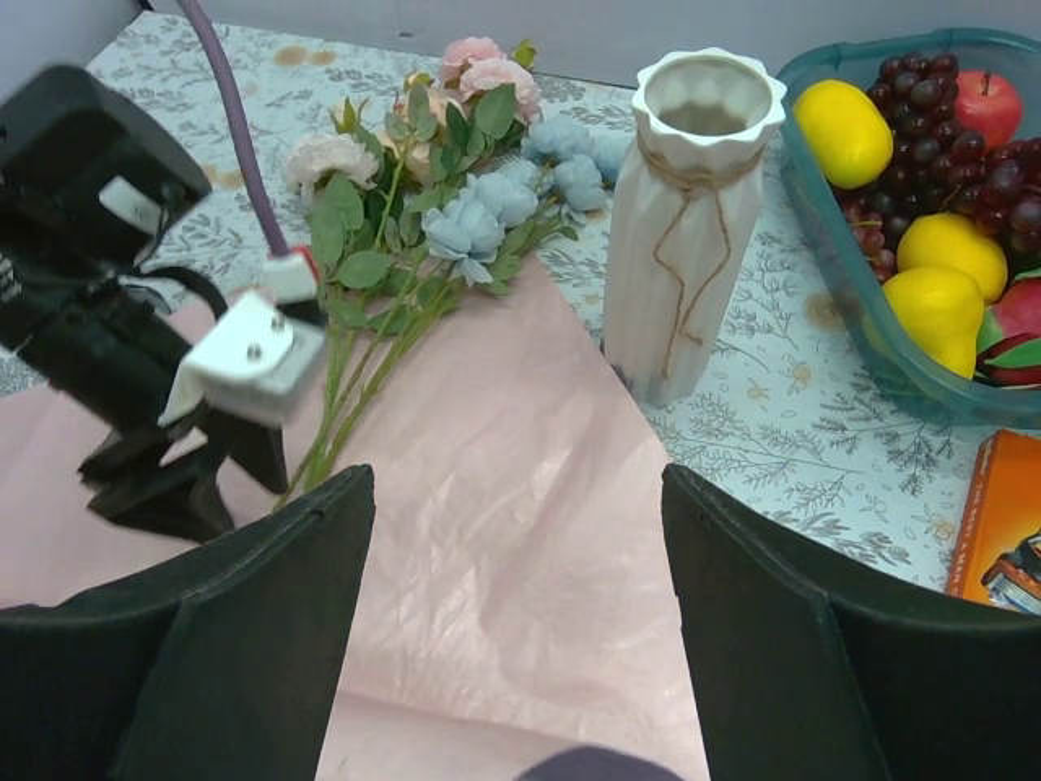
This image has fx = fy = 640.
Input: Test: the vase width greater than 5cm? (Y/N)
Output: Y
